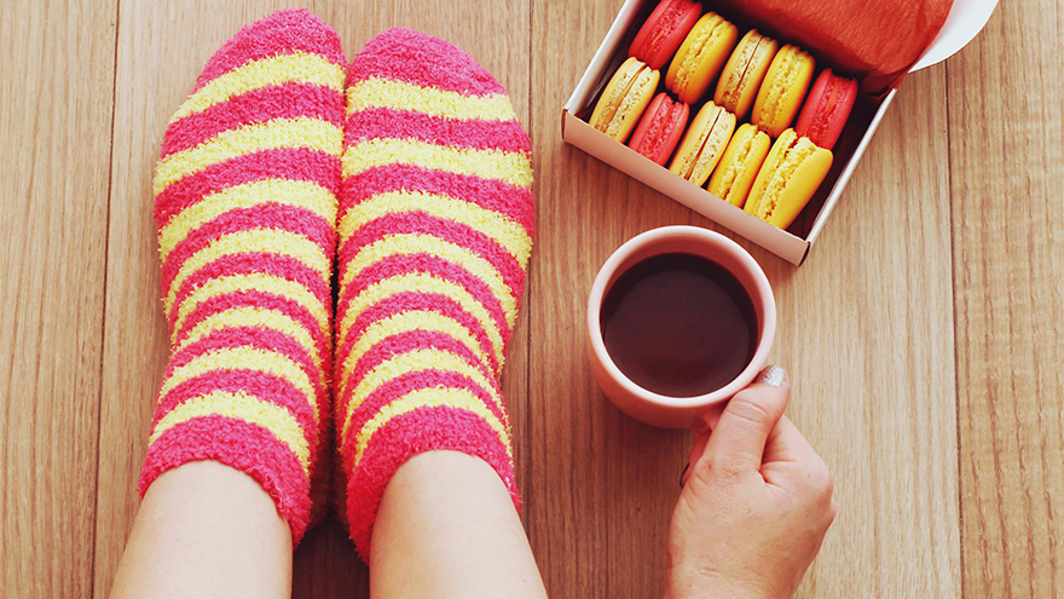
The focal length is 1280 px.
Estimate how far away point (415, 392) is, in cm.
57.8
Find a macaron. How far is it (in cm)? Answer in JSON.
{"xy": [787, 179], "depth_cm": 60.0}
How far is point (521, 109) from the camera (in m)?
0.658
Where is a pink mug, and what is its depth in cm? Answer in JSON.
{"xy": [713, 253], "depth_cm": 57.3}
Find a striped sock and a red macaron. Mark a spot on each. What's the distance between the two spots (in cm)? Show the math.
Striped sock: pixel (253, 261), depth ≈ 61.9 cm
Red macaron: pixel (827, 109), depth ≈ 60.9 cm
Difference in the image plane ≈ 28.5 cm
Depth difference = 61.9 − 60.9 = 1.0 cm
Distance = √(difference in the image plane² + depth difference²) = √(28.5² + 1.0²) = 28.5 cm
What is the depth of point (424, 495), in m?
0.552
